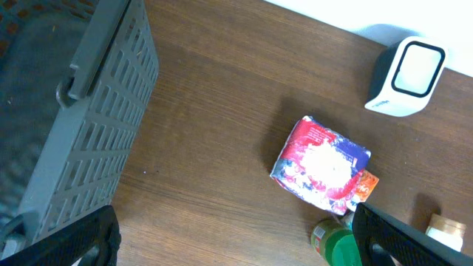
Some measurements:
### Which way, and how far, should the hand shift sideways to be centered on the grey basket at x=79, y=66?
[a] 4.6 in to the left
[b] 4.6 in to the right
a

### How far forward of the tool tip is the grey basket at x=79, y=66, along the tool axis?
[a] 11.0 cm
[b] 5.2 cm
a

